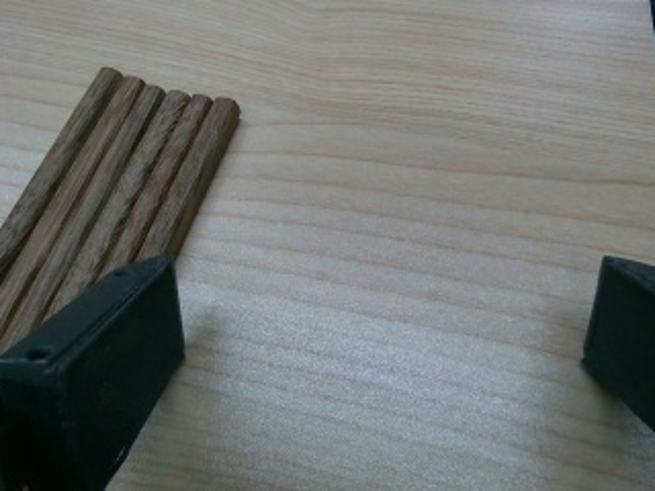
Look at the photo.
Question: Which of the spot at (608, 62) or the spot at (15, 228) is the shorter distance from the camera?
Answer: spot at (15, 228)

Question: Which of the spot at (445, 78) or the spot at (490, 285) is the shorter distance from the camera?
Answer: spot at (490, 285)

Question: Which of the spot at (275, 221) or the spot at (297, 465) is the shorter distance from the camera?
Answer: spot at (297, 465)

